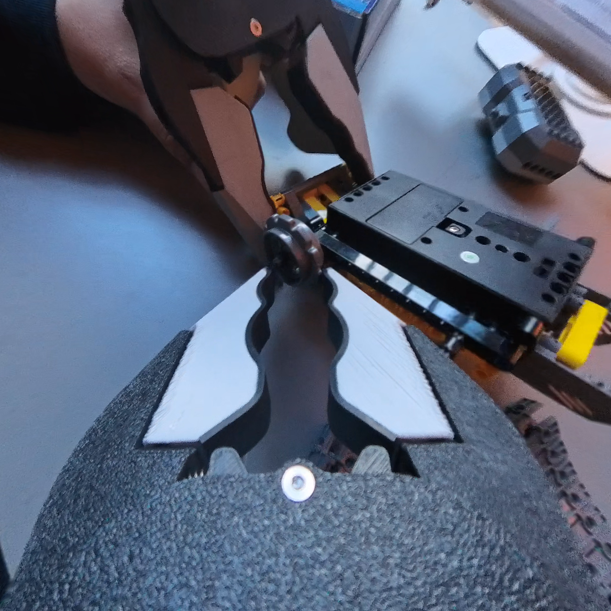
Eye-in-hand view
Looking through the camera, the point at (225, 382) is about 8 cm away.
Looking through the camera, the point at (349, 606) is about 4 cm away.
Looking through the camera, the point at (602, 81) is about 21 cm away.
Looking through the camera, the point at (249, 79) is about 15 cm away.
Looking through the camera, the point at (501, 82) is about 24 cm away.
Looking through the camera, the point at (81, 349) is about 15 cm away.
